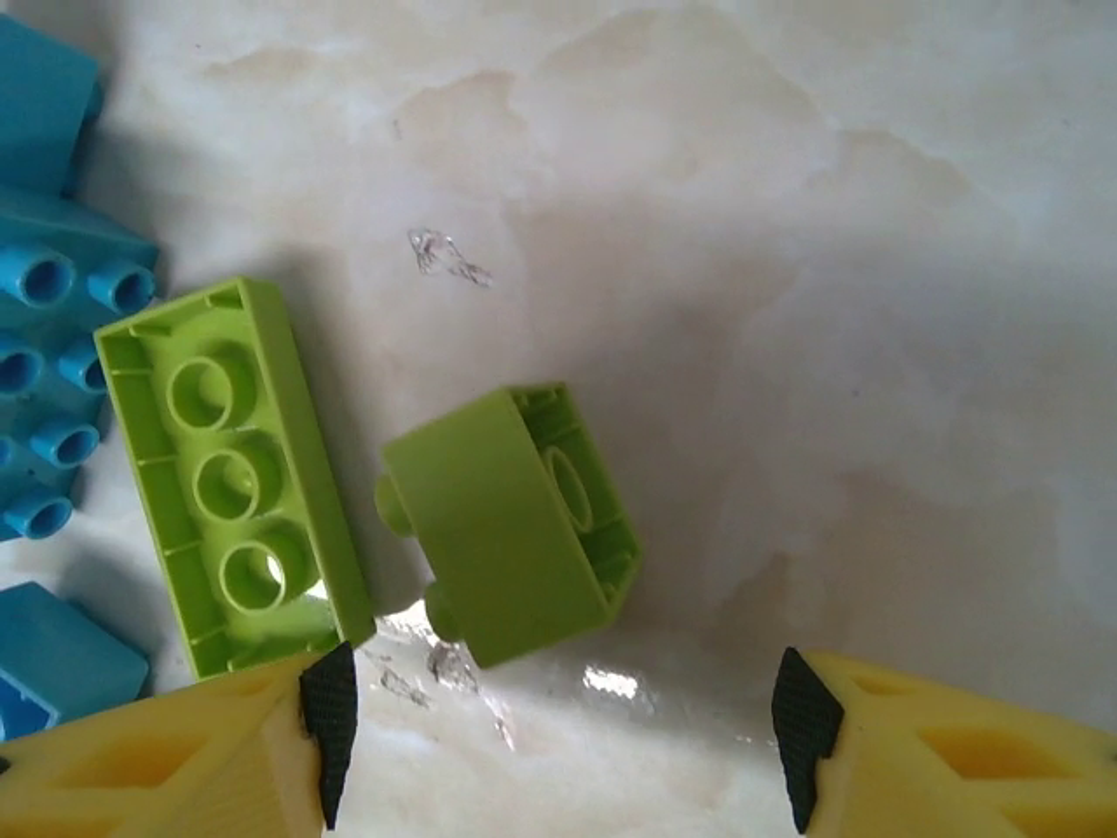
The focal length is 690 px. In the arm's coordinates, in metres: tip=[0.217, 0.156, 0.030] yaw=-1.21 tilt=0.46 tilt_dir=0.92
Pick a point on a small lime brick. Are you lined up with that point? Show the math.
Small lime brick: at (515, 524)
Spot straight below the gripper: (596, 629)
Error right in the image ≈ -0.004 m
Error up in the image ≈ 0.024 m
Image right, in the arm's axes = (cos(yaw), sin(yaw)) = (cos(-1.21), sin(-1.21)) = (0.353, -0.936)
Image up, in the arm's axes = (-sin(yaw), cos(yaw)) = (0.936, 0.353)
Move = error right · image right + error up · image up = -0.004 · (0.353, -0.936) + 0.024 · (0.936, 0.353) = (0.021, 0.012) m
Target = tip + move = (0.217, 0.156) + (0.021, 0.012) = (0.238, 0.168) m
Distance to move = √(0.021² + 0.012²) = 0.024 m
Lined up (within 0.02 m)? 0.024 ≥ 0.02, so no
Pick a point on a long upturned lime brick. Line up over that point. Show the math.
Long upturned lime brick: at (226, 479)
Spot straight below the gripper: (596, 629)
Error right in the image ≈ -0.063 m
Error up in the image ≈ 0.025 m
Image right, in the arm's axes = (cos(yaw), sin(yaw)) = (cos(-1.21), sin(-1.21)) = (0.353, -0.936)
Image up, in the arm's axes = (-sin(yaw), cos(yaw)) = (0.936, 0.353)
Move = error right · image right + error up · image up = -0.063 · (0.353, -0.936) + 0.025 · (0.936, 0.353) = (0.001, 0.068) m
Target = tip + move = (0.217, 0.156) + (0.001, 0.068) = (0.218, 0.224) m
Distance to move = √(0.001² + 0.068²) = 0.068 m
Lined up to begin with (within 0.02 m)? 0.068 ≥ 0.02, so no
